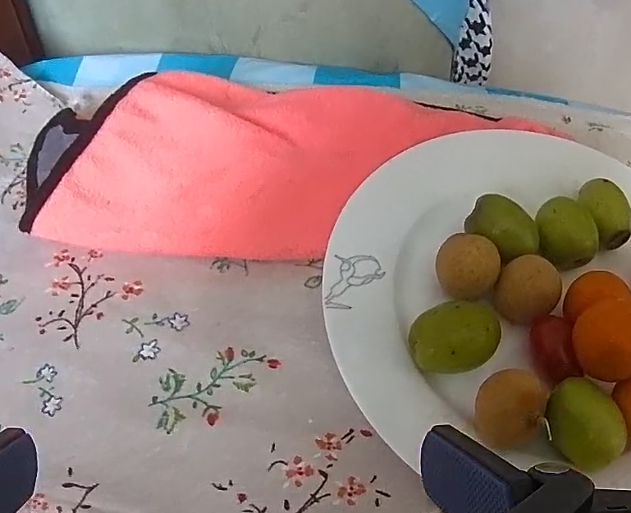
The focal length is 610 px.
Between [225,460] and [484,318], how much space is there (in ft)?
0.371

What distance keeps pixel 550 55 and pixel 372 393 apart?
0.972 m

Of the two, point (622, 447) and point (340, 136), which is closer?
point (622, 447)

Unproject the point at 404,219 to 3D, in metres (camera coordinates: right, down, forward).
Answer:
(0.042, -0.017, 0.284)

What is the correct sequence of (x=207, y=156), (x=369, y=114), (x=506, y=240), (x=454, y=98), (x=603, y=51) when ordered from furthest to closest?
(x=603, y=51), (x=454, y=98), (x=369, y=114), (x=207, y=156), (x=506, y=240)

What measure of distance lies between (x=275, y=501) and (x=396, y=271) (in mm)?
111

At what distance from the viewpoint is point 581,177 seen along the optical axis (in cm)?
30.2

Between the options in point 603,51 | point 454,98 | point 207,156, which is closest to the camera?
point 207,156

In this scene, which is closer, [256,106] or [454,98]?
[256,106]

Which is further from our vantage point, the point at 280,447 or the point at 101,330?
the point at 101,330

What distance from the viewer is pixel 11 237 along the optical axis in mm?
304

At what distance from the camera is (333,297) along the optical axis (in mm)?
250

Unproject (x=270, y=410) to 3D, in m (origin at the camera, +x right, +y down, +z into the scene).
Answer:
(-0.017, 0.061, 0.237)

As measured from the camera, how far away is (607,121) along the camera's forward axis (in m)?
0.361

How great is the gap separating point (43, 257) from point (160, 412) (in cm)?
11.3

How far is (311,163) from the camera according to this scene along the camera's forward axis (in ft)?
0.972

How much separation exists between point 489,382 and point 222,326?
4.57 inches

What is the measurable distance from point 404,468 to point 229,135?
17.9 centimetres

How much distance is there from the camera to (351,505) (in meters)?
0.211

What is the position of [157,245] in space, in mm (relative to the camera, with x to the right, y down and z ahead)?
(-74, -6, 280)

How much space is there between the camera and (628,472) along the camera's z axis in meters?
0.206

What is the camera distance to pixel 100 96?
15.31 inches

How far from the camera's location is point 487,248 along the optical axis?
0.250 meters
